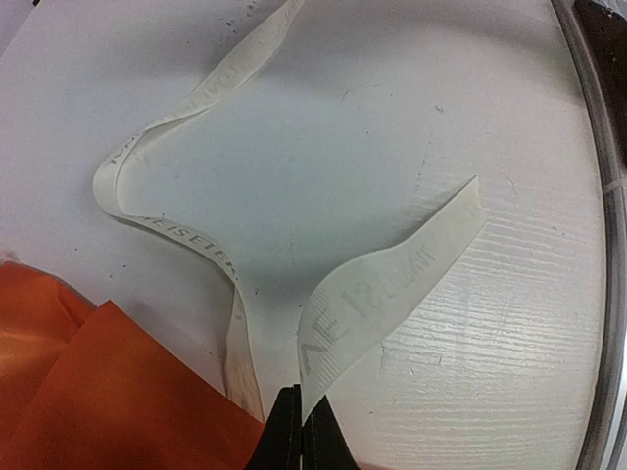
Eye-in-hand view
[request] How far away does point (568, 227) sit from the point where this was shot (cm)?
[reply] 16.6 centimeters.
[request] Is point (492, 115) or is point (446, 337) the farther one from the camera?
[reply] Point (492, 115).
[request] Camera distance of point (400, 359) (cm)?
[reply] 16.0 centimeters.
